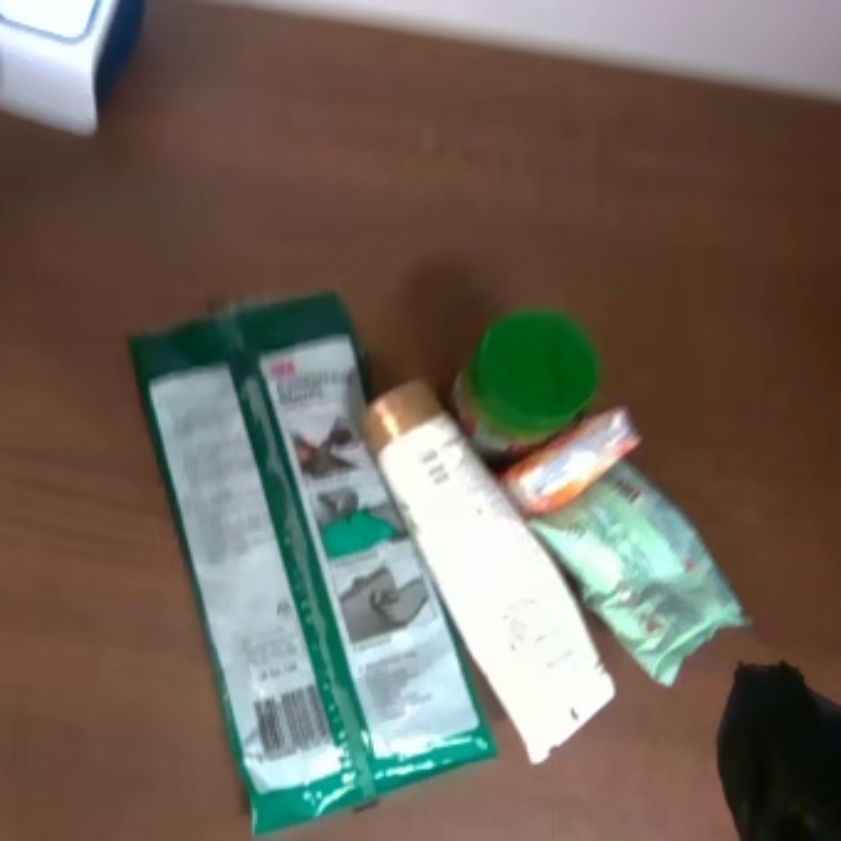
Input: Distance from the jaw tips to the green package at pixel column 350, row 708 along the approach axis? Report lengths in m.
Output: The forward distance from the fingertips along the gripper's axis to the green package at pixel column 350, row 708 is 0.264 m.
Input: The green-lidded jar, relative to the gripper: left side or right side?
Output: Measured against the claw, the green-lidded jar lies right.
Input: How far should the hand move laterally to line up with the green package at pixel column 350, row 708? Report lengths in m.
Output: The TCP must translate sideways to align with the green package at pixel column 350, row 708, by 0.025 m to the right.
Input: Moving forward 0.1 m along where it's aimed, does the hand stay short of the green-lidded jar?
Output: yes
